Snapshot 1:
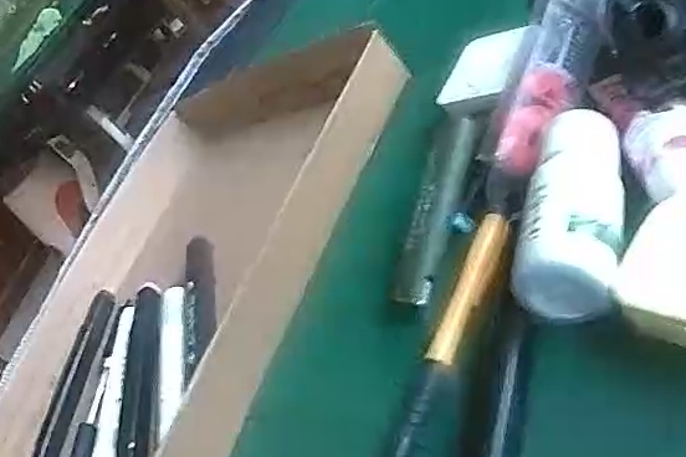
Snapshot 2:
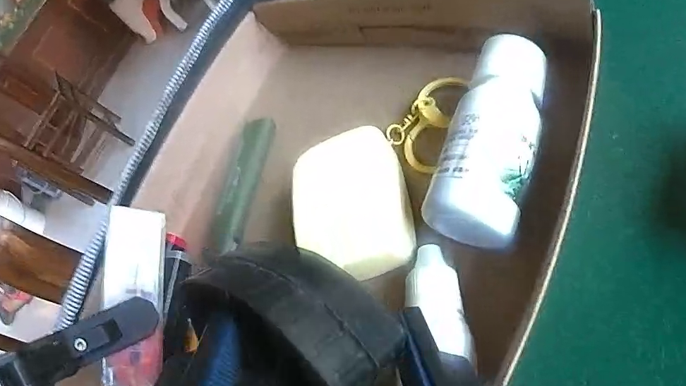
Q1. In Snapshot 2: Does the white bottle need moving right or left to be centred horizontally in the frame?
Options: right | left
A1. left

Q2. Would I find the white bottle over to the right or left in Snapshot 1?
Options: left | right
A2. right

